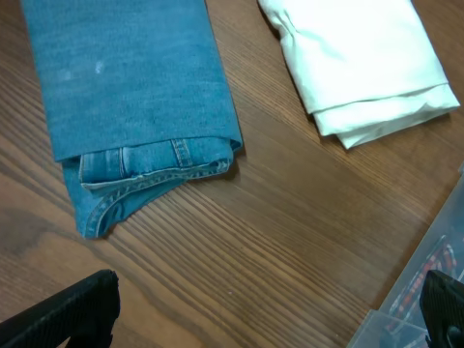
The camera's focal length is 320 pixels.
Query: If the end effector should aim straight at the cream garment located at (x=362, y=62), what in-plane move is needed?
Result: 10.0 centimetres to the right and 3.2 centimetres up
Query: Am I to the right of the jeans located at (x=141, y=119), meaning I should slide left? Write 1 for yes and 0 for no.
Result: 1
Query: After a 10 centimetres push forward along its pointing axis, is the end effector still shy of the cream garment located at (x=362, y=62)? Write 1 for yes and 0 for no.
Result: 1
